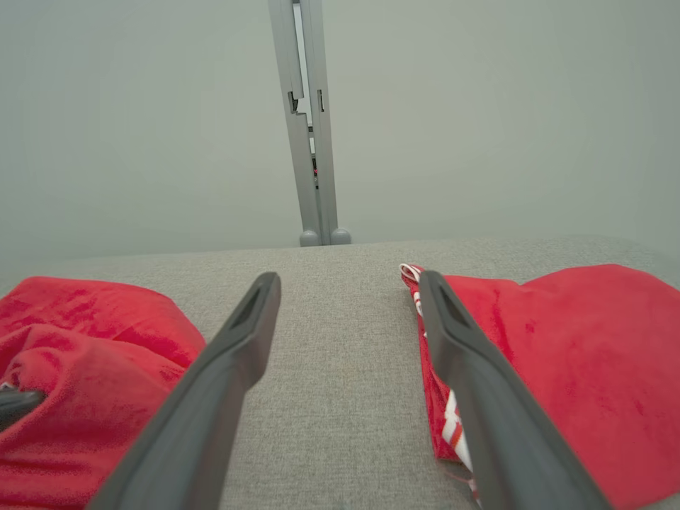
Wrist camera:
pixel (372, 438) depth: 7.2 in
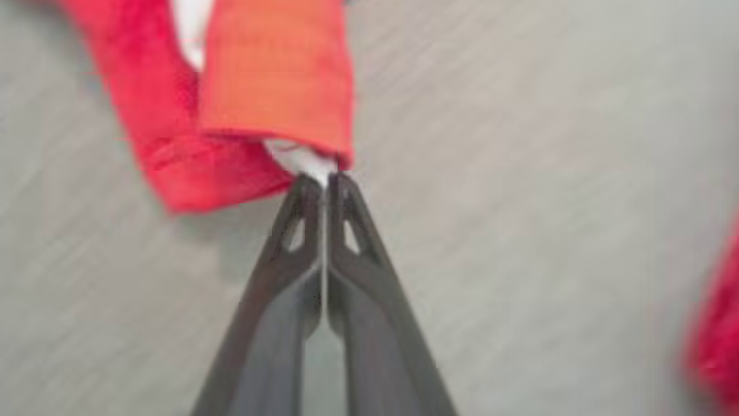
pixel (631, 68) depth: 4.9 in
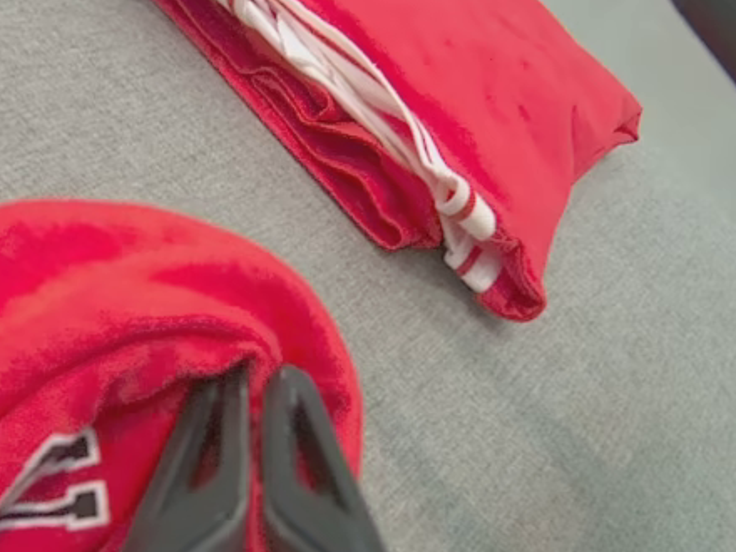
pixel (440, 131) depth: 11.2 in
